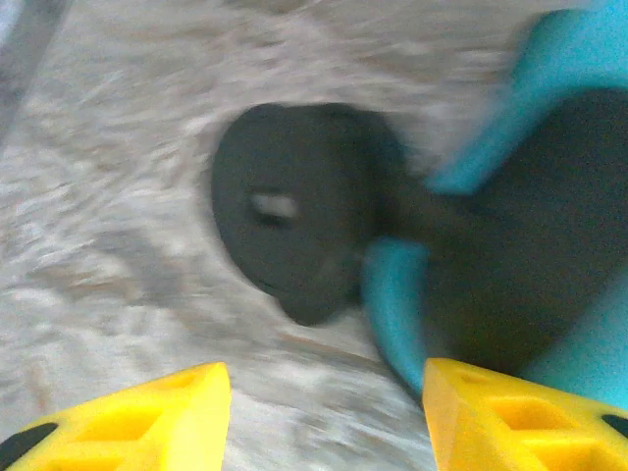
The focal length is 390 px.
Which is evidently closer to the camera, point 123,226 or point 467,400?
point 467,400

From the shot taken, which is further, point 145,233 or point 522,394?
point 145,233

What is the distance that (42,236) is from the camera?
0.308m

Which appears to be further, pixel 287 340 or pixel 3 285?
pixel 3 285

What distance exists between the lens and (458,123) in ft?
1.038

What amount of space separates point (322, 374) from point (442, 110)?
231mm

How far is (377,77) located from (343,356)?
23.4 centimetres

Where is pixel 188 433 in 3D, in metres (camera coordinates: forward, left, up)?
(0.067, 0.023, -0.035)

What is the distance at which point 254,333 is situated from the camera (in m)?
0.277

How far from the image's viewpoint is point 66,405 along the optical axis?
26.9 centimetres

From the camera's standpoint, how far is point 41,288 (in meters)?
0.295

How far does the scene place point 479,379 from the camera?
0.076 m

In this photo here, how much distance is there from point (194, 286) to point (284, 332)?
7.6 centimetres

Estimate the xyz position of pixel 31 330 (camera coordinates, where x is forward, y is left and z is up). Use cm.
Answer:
(28.6, 21.6, -7.1)

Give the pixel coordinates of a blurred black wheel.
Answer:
[295,210]

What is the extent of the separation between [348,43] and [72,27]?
26.9 cm

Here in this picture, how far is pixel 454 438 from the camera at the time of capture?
73 mm

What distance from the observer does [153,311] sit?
28.5 centimetres
